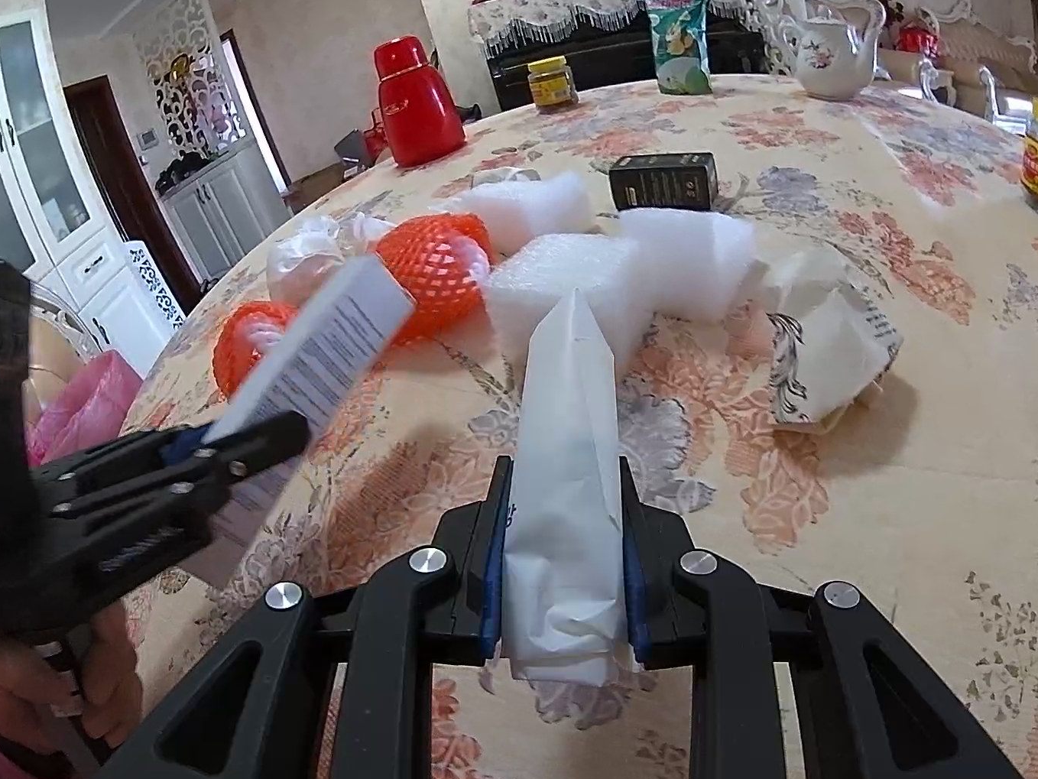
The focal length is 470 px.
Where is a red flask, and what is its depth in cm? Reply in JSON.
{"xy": [424, 130], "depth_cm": 71.5}
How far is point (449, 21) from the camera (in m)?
2.20
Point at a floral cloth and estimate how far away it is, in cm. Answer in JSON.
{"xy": [607, 2], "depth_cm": 199.5}
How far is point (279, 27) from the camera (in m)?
2.83
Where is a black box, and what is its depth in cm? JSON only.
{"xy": [666, 178], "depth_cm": 35.2}
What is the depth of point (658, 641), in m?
0.06
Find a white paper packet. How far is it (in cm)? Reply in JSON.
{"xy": [564, 606], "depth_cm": 7.6}
